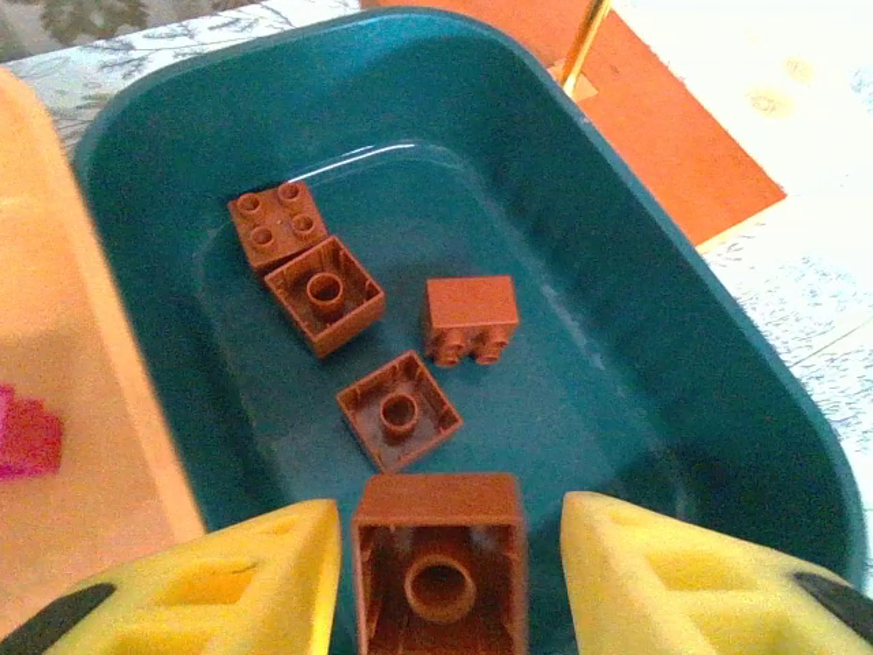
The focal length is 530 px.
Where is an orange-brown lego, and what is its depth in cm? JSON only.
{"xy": [398, 412], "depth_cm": 18.7}
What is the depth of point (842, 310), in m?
0.251
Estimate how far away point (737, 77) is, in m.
0.307
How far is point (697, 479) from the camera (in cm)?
19.7
